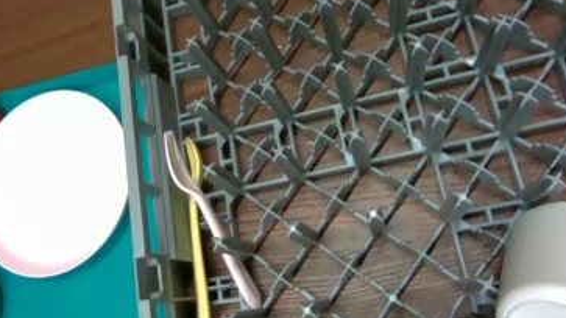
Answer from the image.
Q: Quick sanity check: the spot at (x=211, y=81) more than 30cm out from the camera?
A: Yes.
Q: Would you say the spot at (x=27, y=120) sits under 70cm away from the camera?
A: Yes.
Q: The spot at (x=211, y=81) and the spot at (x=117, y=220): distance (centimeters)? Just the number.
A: 15.5
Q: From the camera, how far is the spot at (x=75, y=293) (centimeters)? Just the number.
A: 45.4
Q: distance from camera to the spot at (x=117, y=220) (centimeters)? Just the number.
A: 45.3
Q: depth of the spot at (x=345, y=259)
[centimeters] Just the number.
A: 40.9
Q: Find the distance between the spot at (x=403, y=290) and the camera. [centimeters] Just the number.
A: 39.5
